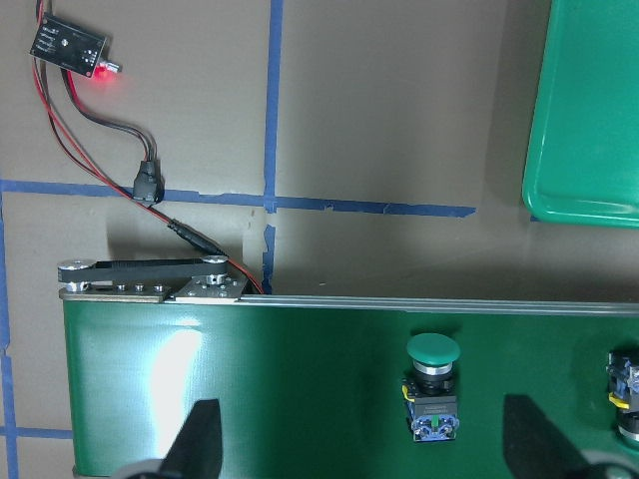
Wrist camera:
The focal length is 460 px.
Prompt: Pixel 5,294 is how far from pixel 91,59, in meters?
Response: 0.226 meters

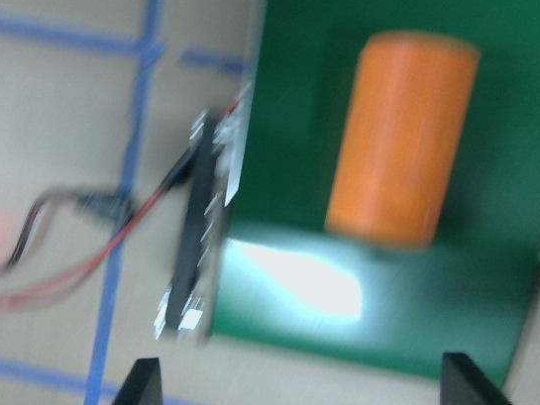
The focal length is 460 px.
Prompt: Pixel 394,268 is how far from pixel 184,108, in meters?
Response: 0.161 meters

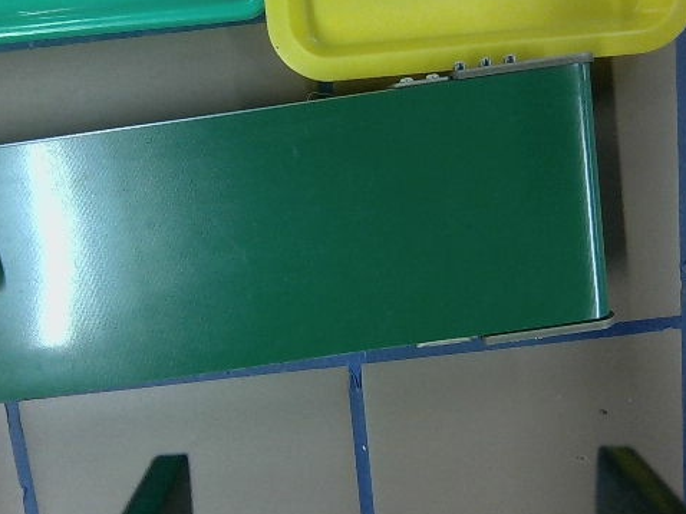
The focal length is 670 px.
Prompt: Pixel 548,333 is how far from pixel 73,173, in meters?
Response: 0.294 meters

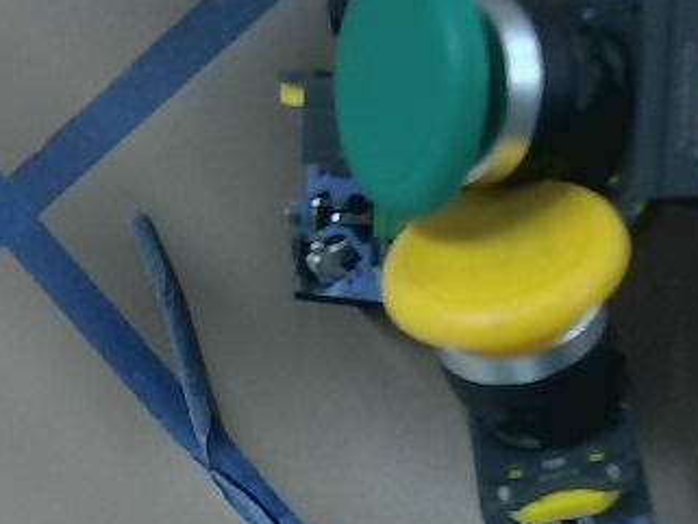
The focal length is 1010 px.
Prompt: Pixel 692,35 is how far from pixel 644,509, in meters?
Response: 0.079 meters

